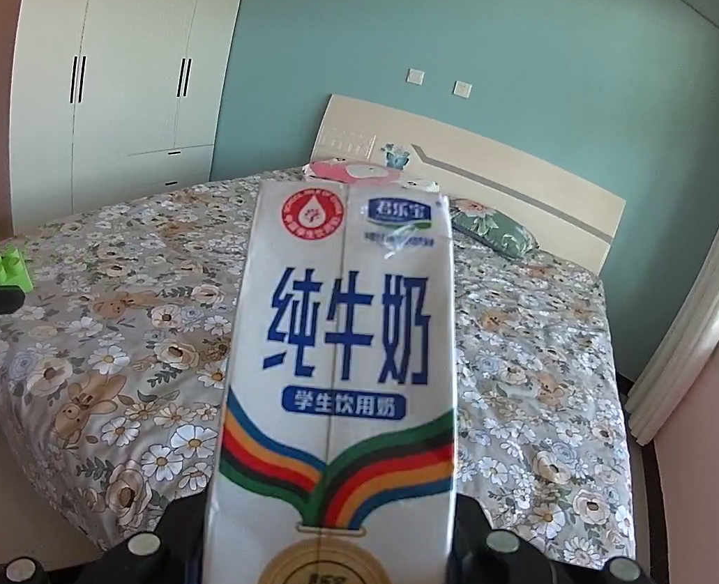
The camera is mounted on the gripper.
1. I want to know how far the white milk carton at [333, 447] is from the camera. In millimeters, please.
81 millimeters
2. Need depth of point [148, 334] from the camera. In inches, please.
31.0 inches
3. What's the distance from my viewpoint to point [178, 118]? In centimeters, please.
254.1 centimeters
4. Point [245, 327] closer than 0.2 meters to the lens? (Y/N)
Y
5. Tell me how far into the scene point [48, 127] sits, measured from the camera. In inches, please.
67.4 inches
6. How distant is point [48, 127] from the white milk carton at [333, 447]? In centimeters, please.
248.2 centimeters
